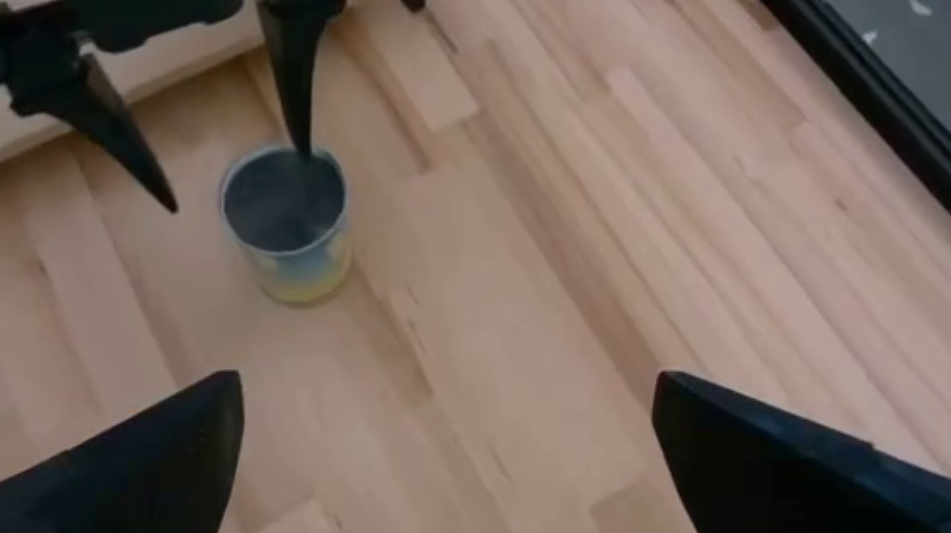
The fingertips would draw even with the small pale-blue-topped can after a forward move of 0.247 m.
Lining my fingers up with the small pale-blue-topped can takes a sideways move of 0.075 m left.
